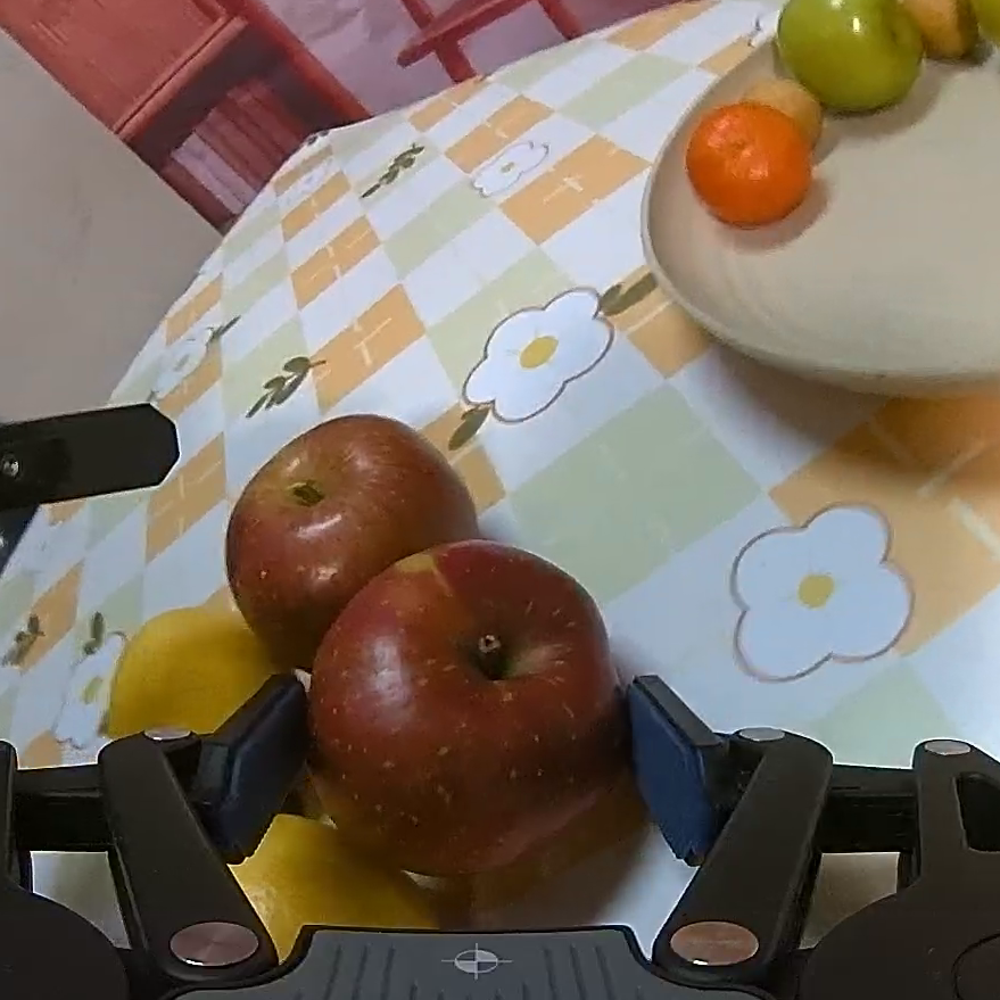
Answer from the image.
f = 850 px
To get the yellow fruit seen at (192, 663) onto the plate seen at (937, 257), is the required image direction down or up?

up

Does the width of the dark red apple seen at (463, 694) fall short of 9 cm? True or false?

True.

Which way does the yellow fruit seen at (192, 663) need to move relative to the camera to reach the dark red apple seen at (463, 694), farther or closer?

closer

In the frame, is the dark red apple seen at (463, 694) to the right or to the left of the plate seen at (937, 257)?

left

State whether the yellow fruit seen at (192, 663) lies to the right or left of the plate seen at (937, 257) as seen in the image.

left

in the picture, is the dark red apple seen at (463, 694) down or up relative to the plate seen at (937, 257)?

down

Answer farther or closer: relative to the camera, which way must the dark red apple seen at (463, 694) move to reach the plate seen at (937, 257)?

farther

